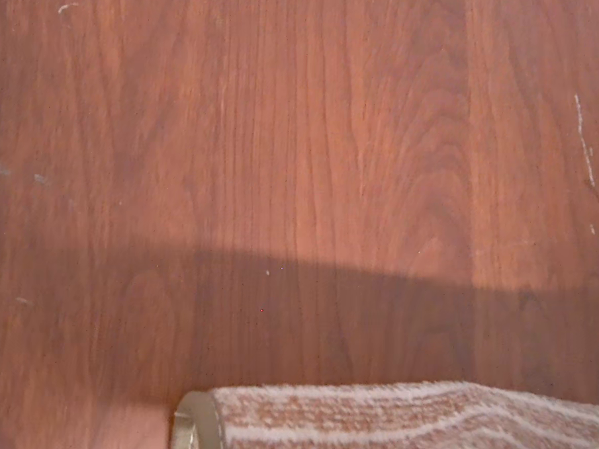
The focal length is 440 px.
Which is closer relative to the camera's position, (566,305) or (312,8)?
(312,8)

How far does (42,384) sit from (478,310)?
0.619ft

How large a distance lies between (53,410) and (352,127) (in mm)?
152

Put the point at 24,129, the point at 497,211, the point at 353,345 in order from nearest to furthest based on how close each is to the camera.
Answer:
the point at 24,129
the point at 353,345
the point at 497,211

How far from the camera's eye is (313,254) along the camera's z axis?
0.178 meters

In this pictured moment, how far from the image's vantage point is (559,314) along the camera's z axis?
9.91 inches

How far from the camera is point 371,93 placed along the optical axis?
0.207m

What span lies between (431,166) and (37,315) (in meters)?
0.176

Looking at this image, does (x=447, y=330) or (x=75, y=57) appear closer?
(x=75, y=57)

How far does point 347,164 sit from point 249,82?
0.052 m

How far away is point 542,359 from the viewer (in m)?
0.239

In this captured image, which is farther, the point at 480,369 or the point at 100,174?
the point at 480,369

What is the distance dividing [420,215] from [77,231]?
0.481ft

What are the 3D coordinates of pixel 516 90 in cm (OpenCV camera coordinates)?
(11.5, -6.7, 26.2)

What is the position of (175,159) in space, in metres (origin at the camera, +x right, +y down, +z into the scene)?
(-0.045, -0.021, 0.155)

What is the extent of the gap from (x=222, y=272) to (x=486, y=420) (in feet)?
0.348

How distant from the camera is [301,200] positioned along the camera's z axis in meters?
0.179

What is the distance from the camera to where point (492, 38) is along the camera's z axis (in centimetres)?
25.8

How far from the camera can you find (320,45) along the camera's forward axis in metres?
0.196

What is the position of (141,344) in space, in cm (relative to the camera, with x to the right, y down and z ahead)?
(-5.2, 3.7, 13.9)

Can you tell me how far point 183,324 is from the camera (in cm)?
14.7

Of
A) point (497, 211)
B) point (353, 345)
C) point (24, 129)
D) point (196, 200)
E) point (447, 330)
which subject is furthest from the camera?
point (497, 211)

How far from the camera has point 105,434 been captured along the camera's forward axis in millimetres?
129
